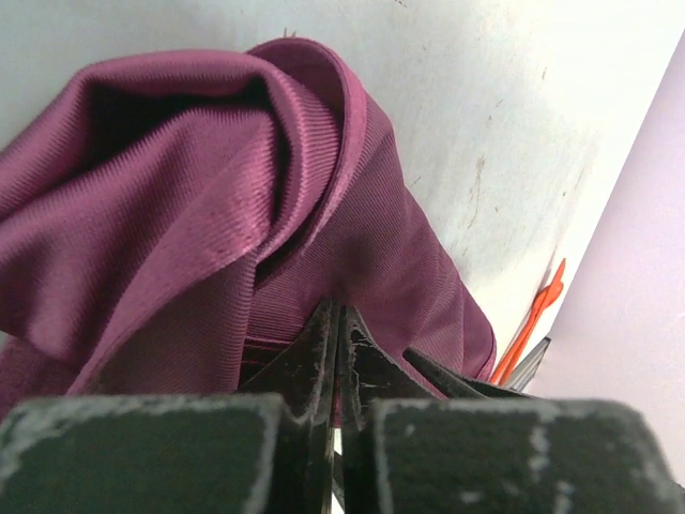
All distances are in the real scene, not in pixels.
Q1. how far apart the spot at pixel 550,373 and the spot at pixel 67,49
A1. approx. 91.7 cm

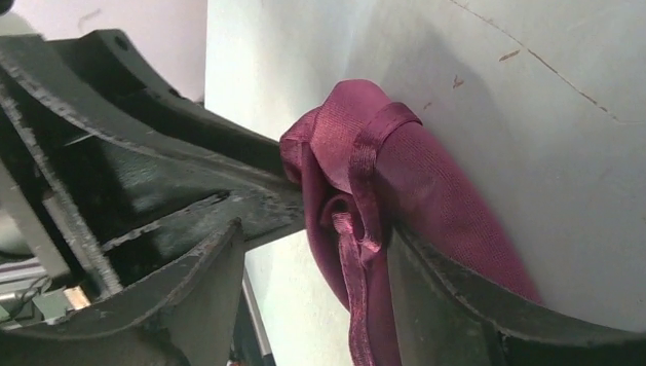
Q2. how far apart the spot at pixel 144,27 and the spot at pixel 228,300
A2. approx. 47.7 cm

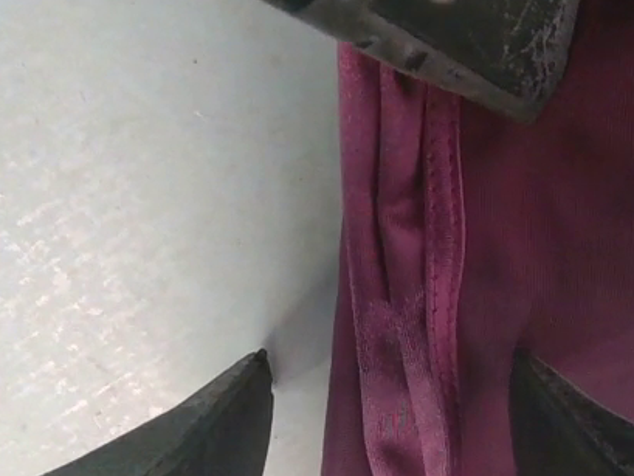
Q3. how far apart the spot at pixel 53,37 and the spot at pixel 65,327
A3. approx. 5.9 cm

